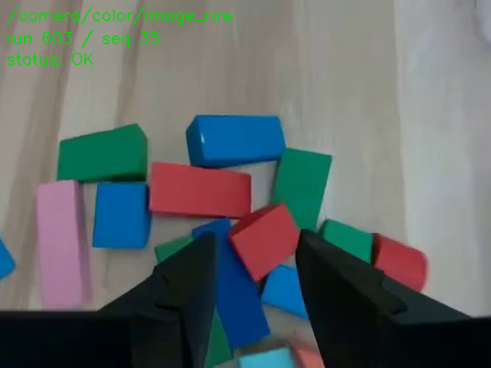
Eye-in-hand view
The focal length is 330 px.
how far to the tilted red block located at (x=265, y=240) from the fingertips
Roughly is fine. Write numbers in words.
eight centimetres
